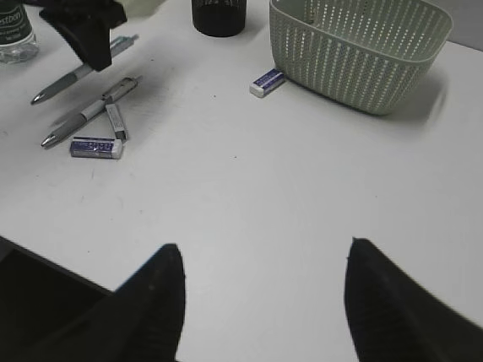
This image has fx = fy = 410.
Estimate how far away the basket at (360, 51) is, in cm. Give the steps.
Physical size ≈ 19.5 cm
Opposite edges: (273, 57), (436, 57)
Size in the image = 436 - 273 = 163 px
Distance from the camera = focal length · physical size / size in the image = 410 · 19.5 / 163 = 49.0 cm
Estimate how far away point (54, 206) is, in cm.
39.3
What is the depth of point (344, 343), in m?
0.34
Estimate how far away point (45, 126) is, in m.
0.46
